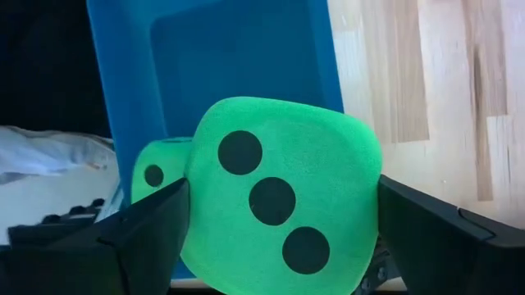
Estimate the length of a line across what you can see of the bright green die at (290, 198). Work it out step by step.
Real size ≈ 6.8 cm
Endpoints: (190, 193), (376, 203)
Size in pixels = sqrt((376 - 190)^2 + (203 - 193)^2) = 186 px
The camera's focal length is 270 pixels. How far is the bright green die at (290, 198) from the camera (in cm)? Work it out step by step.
Depth = focal length * real size / size in pixels = 270 * 6.8 / 186 = 9.9 cm
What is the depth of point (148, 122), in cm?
27.7
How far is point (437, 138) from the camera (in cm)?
22.7
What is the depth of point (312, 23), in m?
0.241
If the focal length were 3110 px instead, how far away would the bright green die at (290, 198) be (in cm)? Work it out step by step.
Depth = focal length * real size / size in pixels = 3110 * 6.8 / 186 = 113.7 cm
